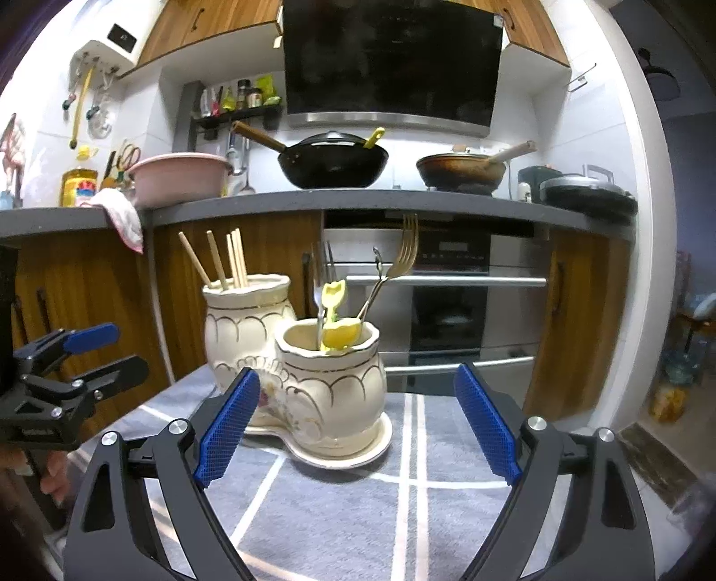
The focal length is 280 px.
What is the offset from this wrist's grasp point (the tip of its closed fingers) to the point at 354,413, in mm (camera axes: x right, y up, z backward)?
(-4, -47, -55)

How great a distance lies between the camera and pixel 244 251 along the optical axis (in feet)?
1.935

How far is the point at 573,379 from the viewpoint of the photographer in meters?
0.686

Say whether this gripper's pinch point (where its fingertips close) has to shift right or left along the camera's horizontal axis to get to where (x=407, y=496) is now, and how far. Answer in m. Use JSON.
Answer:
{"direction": "right", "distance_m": 0.038}

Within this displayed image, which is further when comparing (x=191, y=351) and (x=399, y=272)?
(x=191, y=351)

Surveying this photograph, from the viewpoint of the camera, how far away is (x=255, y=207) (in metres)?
0.544

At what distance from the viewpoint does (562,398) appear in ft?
2.300

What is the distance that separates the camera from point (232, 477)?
0.183 m

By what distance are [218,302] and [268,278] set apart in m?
0.074

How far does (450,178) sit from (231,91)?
3.219ft

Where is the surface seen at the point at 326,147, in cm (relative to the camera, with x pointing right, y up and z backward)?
(-9.0, 40.6, -67.6)

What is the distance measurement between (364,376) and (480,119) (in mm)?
1250

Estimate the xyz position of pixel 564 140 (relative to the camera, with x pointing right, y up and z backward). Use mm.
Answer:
(944, 717, -851)

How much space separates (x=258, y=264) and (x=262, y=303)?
1.370 ft

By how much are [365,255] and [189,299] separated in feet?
1.502

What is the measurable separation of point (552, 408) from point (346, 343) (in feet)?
3.016

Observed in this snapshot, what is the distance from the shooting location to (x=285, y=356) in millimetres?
186

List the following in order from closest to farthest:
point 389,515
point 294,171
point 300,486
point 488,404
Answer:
point 488,404
point 389,515
point 300,486
point 294,171

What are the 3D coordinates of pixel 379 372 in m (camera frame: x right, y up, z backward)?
(0.015, -0.058, -0.203)

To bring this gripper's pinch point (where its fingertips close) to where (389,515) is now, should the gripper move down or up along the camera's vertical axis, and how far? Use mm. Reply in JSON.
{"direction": "down", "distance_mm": 126}

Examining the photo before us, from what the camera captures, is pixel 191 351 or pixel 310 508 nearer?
pixel 310 508

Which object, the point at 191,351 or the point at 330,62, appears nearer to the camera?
the point at 191,351

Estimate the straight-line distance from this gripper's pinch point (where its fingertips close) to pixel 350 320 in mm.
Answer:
44

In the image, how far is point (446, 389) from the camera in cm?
67.2

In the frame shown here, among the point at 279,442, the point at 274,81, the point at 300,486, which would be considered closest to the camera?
the point at 300,486

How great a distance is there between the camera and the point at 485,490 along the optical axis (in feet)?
0.544

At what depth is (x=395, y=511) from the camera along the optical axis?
0.523 feet
